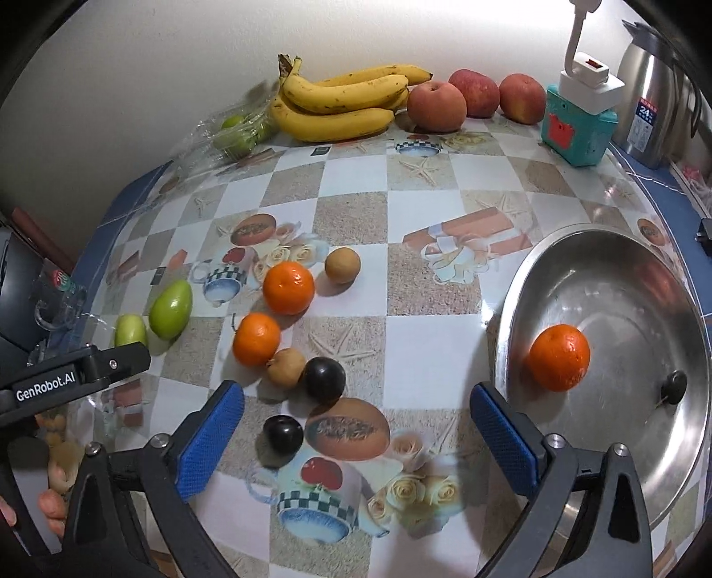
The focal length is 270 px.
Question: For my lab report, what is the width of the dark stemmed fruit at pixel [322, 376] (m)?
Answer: 0.026 m

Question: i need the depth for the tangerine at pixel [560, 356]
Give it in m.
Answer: 0.114 m

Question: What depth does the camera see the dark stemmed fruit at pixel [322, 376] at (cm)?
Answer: 14.9 cm

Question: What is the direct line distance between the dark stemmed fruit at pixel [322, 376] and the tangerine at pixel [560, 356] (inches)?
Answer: 5.2 in

